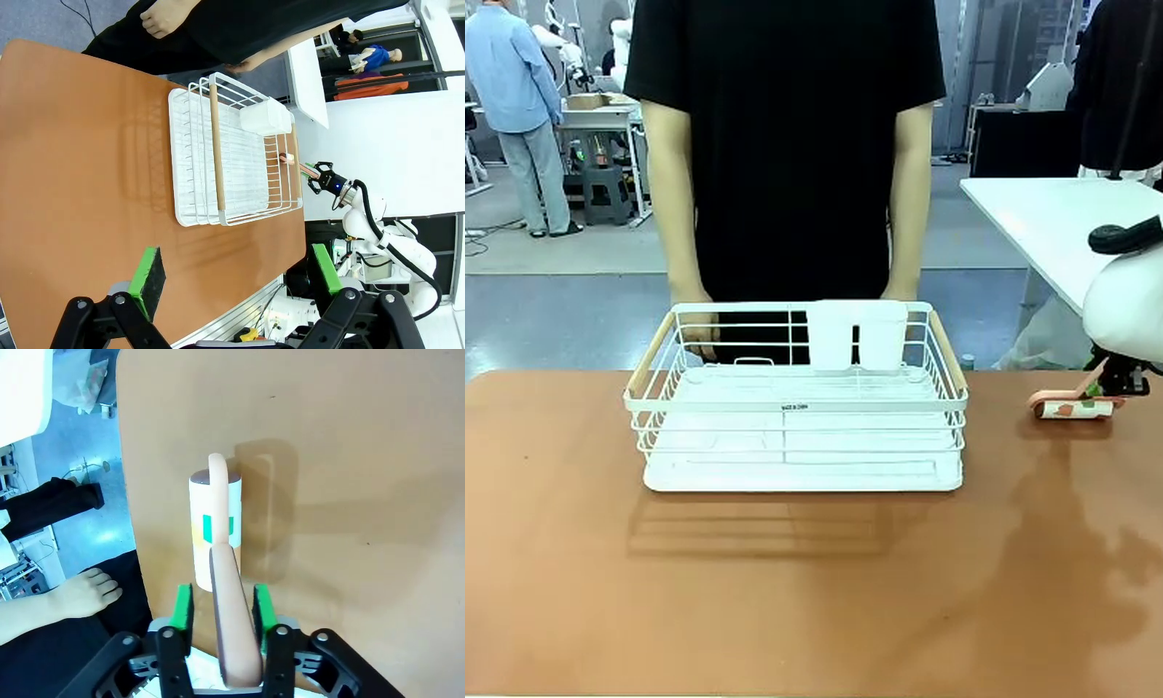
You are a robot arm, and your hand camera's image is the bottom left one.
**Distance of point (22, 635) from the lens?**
16.3 in

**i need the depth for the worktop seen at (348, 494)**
7.3 in

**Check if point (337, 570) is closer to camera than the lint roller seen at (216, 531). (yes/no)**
no

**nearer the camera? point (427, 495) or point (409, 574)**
point (427, 495)

